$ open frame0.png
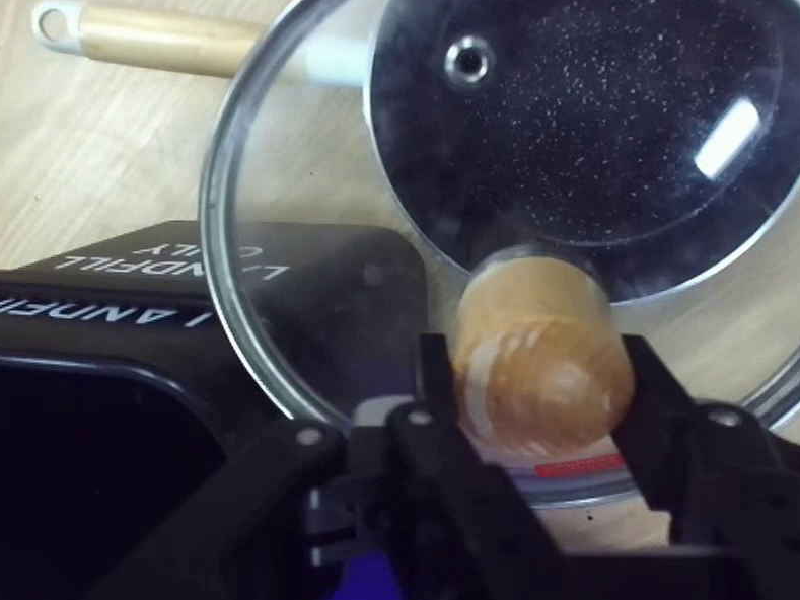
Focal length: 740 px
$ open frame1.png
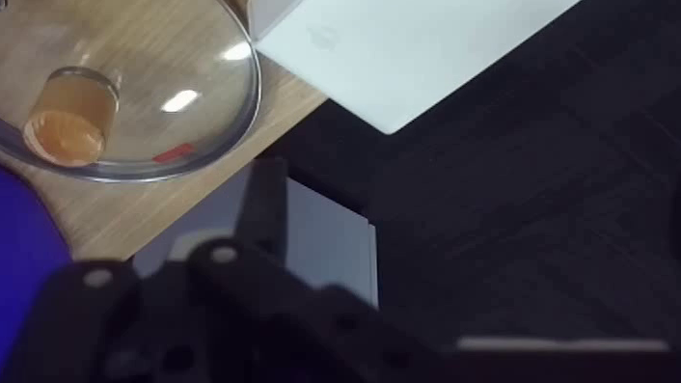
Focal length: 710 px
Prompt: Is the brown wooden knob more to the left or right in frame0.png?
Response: right

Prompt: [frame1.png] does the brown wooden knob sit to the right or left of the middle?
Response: left

